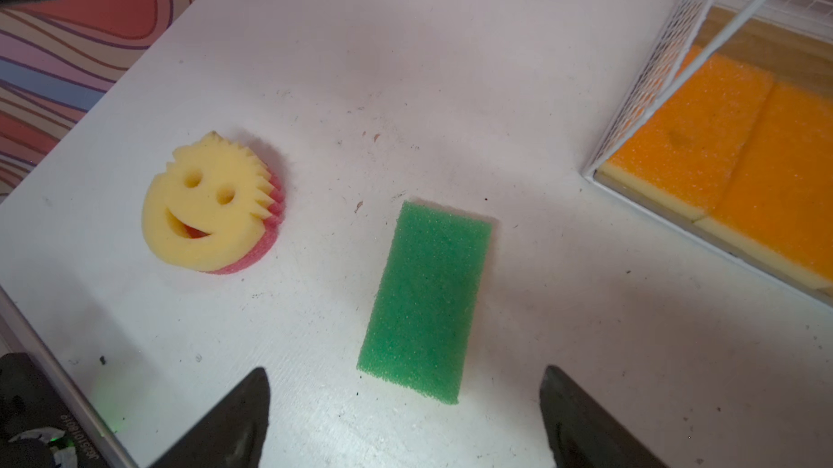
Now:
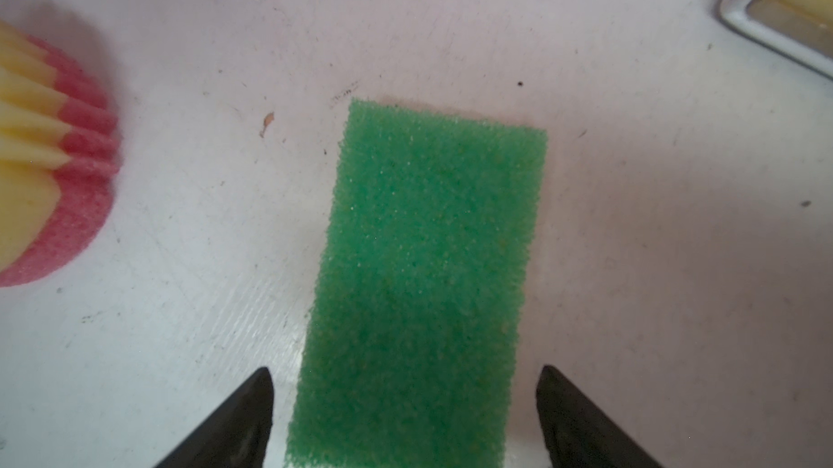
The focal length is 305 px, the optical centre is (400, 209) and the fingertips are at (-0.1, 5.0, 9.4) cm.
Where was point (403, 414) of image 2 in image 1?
[416, 348]
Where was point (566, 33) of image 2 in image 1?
[510, 177]
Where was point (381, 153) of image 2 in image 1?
[415, 225]
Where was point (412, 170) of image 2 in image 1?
[428, 235]
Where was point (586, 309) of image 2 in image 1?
[512, 313]
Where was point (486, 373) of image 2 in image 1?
[456, 333]
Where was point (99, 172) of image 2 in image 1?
[275, 222]
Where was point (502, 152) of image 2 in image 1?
[470, 231]
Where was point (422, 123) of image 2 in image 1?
[435, 214]
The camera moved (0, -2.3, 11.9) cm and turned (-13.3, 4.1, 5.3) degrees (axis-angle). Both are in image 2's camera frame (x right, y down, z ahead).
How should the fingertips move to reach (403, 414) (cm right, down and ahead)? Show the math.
Match in image 1: (416, 348)
Lens distortion: small
Without the rotation = (416, 348) rotated by (13.3, -4.1, -5.3) degrees = (402, 268)
Parallax in y = 268 - 414 = -146 px
Pixels from centre = 268 - 209 = 59 px
Depth = (focal length * move down - pixels from centre * move ahead) / parallax = (305 * (-2.3) - 59 * 11.9) / (-146) = (-701.5 - 702.1) / (-146) = -1403.6 / (-146) = 9.6 cm
Right of the camera ~ 0.1 cm
Down from the camera ~ 6.1 cm
Offset = (right, down, depth) - fingertips = (0.1, 6.1, 9.6) - (-0.1, 5.0, 9.4) = (0.2, 1.1, 0.2) cm
Between the fingers? yes
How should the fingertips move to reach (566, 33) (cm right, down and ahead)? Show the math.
Match in image 1: (510, 177)
Lens distortion: small
Without the rotation = (510, 177) rotated by (13.3, -4.1, -5.3) degrees = (484, 94)
Parallax in x = 484 - 566 = -82 px
Pixels from centre = 484 - 400 = 84 px
Depth = (focal length * move right - pixels from centre * move ahead) / parallax = (305 * 0 - 84 * 11.9) / (-82) = (0 - 999.6) / (-82) = -999.6 / (-82) = 12.2 cm
Right of the camera ~ 6.7 cm
Down from the camera ~ -6.7 cm
Offset = (right, down, depth) - fingertips = (6.7, -6.7, 12.2) - (-0.1, 5.0, 9.4) = (6.8, -11.7, 2.8) cm
Between the fingers? no
